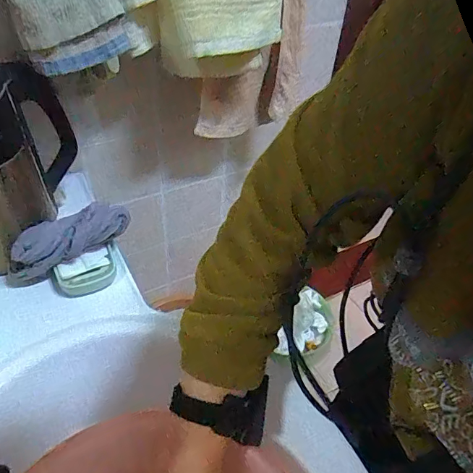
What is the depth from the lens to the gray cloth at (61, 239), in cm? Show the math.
Edge pixels: (7, 277), (128, 211)
Actual size parallel to the image plane ≈ 19.2 cm
Size in the image = sqrt((128 - 7)^2 + (277 - 211)^2) = 138 px
Focal length ≈ 410 px
Depth = focal length * actual size / size in the image = 410 * 19.2 / 138 = 57.0 cm
